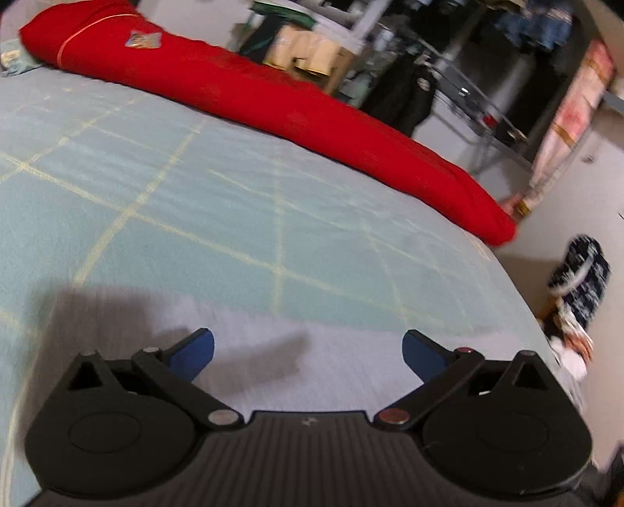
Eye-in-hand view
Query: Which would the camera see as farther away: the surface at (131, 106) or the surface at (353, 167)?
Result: The surface at (353, 167).
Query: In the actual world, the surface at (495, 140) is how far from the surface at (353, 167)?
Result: 2350 mm.
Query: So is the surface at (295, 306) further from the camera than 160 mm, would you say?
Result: Yes.
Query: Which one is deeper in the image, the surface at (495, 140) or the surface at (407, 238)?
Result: The surface at (495, 140).
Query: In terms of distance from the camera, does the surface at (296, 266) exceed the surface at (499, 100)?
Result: No.
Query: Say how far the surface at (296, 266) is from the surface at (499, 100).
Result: 3006 mm.
